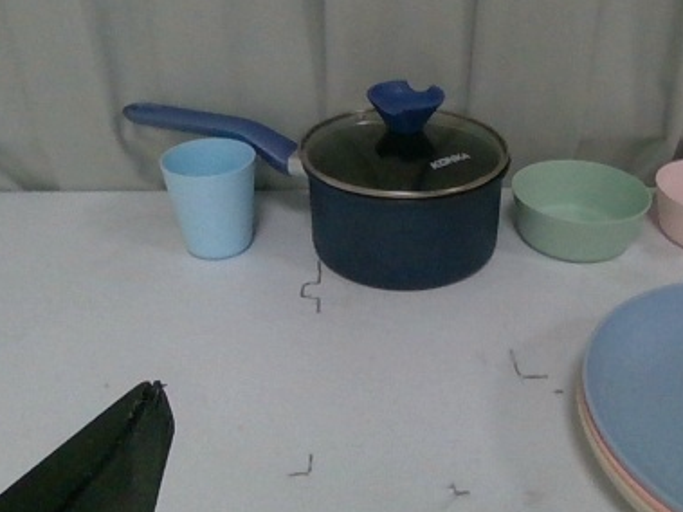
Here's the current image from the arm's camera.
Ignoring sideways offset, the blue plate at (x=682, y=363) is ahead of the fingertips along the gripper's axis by 299 millimeters.
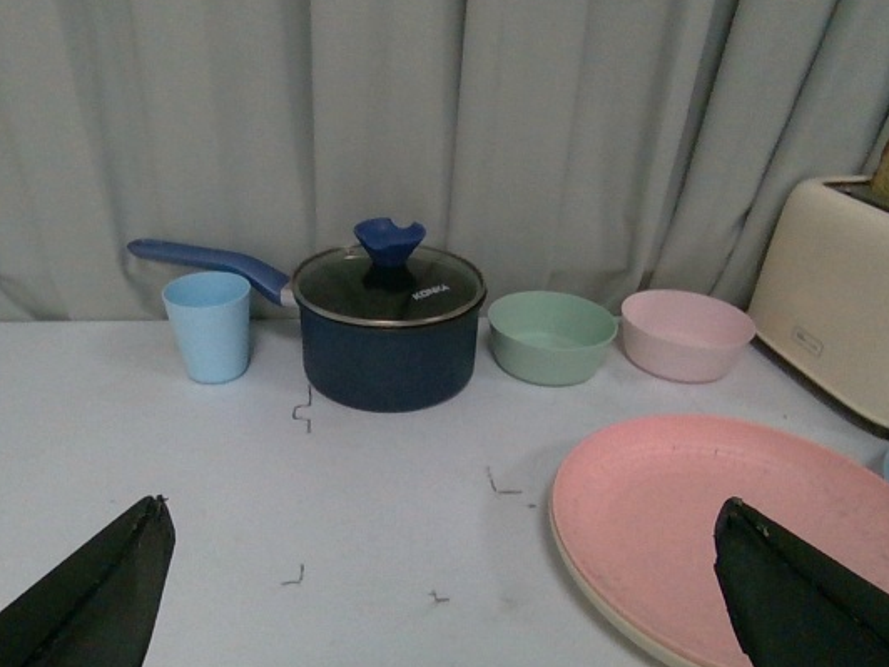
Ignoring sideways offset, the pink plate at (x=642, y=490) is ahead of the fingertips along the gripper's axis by 290 millimeters.
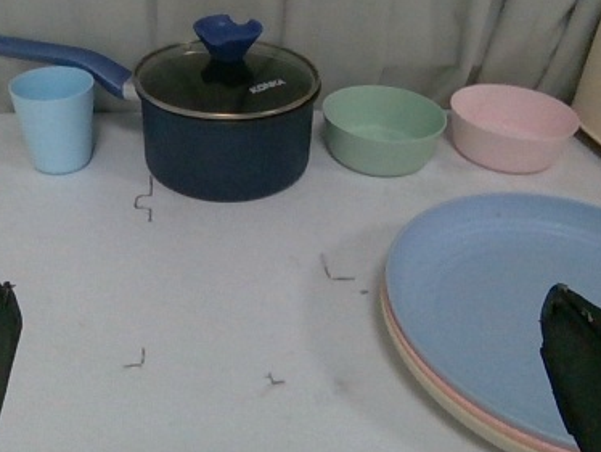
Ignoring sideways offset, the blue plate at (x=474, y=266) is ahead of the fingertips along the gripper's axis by 299 millimeters.
